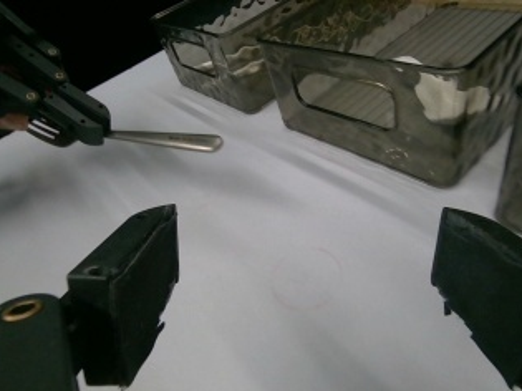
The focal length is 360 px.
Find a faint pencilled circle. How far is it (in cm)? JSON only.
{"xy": [307, 272], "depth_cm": 20.0}
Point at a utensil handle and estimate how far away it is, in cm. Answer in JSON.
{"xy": [201, 143], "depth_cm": 21.6}
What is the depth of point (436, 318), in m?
0.163
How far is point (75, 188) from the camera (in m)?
0.335
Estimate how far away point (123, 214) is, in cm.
28.5
